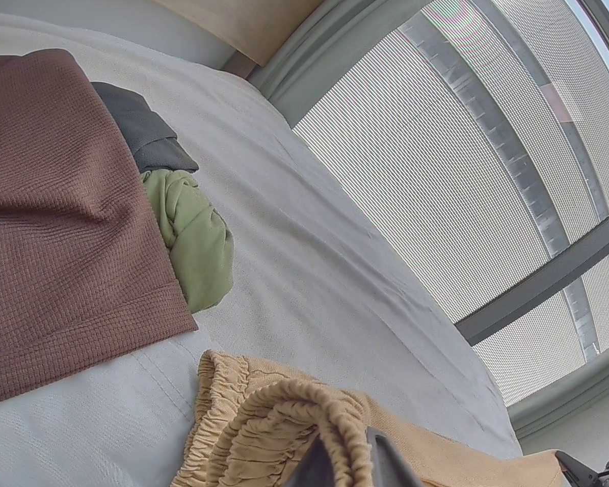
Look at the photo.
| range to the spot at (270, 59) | 95.8 cm |
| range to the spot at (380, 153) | 109.8 cm |
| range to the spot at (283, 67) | 95.4 cm |
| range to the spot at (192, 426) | 11.9 cm |
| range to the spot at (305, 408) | 6.8 cm |
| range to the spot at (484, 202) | 105.3 cm |
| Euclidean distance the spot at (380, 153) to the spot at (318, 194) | 57.2 cm |
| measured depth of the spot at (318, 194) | 67.9 cm |
